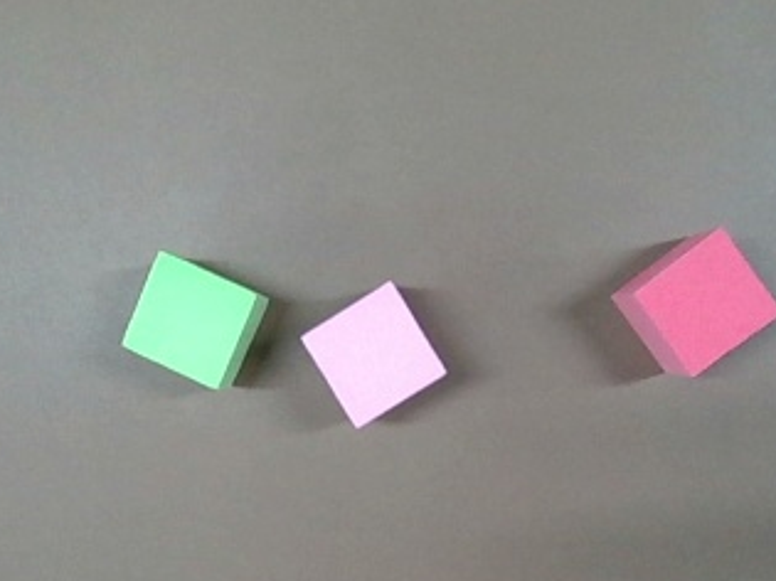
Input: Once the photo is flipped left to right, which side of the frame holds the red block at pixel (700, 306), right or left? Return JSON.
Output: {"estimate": "left"}
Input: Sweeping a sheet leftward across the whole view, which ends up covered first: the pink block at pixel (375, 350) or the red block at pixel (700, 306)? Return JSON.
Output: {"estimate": "the red block"}
